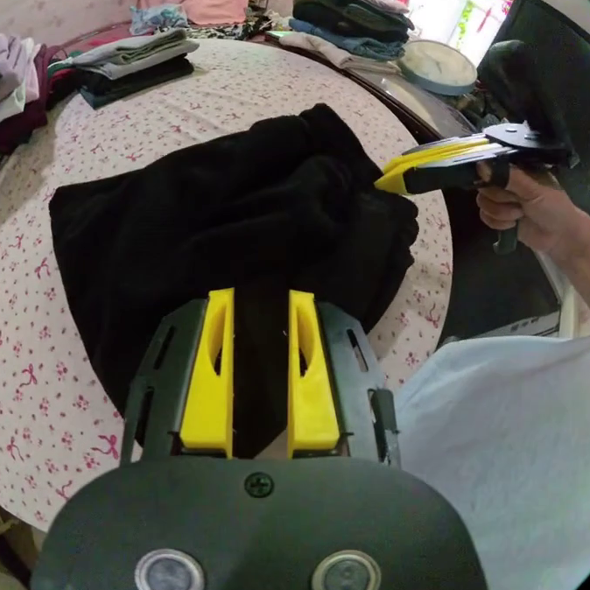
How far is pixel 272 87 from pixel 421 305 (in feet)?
2.013

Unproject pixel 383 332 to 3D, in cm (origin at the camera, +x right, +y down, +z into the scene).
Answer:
(12.0, 4.9, 32.0)

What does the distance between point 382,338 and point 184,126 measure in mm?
508

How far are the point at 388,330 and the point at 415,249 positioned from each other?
6.12 inches

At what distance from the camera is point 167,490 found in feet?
0.132

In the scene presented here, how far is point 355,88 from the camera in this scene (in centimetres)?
61.0

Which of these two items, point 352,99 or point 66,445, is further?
point 352,99

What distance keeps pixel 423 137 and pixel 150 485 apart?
0.882 metres

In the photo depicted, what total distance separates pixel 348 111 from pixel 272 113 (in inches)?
8.48

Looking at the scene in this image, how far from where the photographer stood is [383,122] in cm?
55.0

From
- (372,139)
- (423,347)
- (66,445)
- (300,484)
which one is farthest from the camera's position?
(372,139)

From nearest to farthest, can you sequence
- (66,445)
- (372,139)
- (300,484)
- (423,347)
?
(300,484), (66,445), (423,347), (372,139)

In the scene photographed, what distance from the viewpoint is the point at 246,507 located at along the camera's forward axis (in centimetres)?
4.1

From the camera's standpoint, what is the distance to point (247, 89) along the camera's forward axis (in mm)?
478

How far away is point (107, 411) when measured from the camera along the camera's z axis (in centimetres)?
20.4

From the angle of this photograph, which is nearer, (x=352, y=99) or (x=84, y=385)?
(x=84, y=385)

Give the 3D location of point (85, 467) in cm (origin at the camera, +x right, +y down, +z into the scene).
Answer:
(-23.2, 20.1, 17.1)

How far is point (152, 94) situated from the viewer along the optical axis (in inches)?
16.33

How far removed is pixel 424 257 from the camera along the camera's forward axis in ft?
1.280

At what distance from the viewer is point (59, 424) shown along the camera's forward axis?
17.8 cm

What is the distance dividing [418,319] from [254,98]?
0.575 m

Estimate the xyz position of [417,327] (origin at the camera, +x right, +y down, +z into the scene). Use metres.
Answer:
(0.180, 0.047, 0.337)
